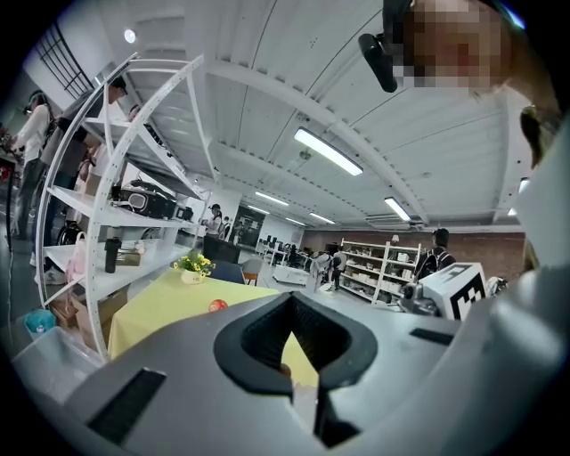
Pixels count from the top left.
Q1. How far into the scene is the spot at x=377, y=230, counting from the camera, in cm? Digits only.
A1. 424.9

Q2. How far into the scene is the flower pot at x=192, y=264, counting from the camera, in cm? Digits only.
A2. 65.0

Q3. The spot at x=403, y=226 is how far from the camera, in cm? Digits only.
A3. 325.9

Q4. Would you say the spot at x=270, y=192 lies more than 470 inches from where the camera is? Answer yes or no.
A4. No

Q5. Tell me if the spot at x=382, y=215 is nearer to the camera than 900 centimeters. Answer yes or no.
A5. Yes

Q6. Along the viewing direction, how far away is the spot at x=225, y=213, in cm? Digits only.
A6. 518.1

